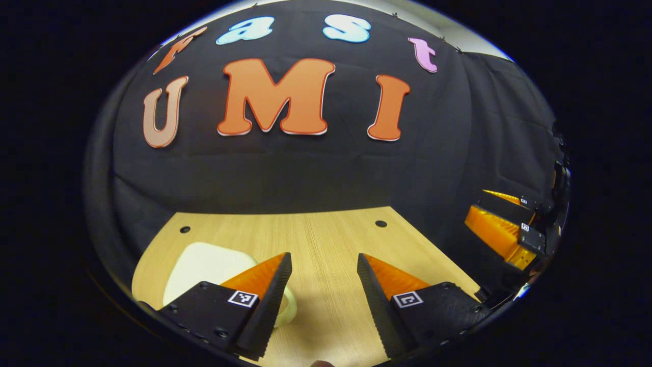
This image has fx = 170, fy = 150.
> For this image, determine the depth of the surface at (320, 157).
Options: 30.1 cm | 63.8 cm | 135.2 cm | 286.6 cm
63.8 cm
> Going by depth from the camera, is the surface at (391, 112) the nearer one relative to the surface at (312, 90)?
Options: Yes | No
No
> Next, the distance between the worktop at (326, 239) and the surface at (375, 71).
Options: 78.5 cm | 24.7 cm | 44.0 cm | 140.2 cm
78.5 cm
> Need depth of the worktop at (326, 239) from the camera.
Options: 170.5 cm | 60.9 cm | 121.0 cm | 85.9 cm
60.9 cm
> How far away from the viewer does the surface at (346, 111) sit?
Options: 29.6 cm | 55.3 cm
55.3 cm
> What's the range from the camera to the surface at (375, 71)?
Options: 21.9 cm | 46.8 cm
46.8 cm
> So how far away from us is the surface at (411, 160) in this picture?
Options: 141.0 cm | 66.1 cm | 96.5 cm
66.1 cm
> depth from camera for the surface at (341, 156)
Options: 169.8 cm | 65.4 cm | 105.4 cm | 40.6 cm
65.4 cm
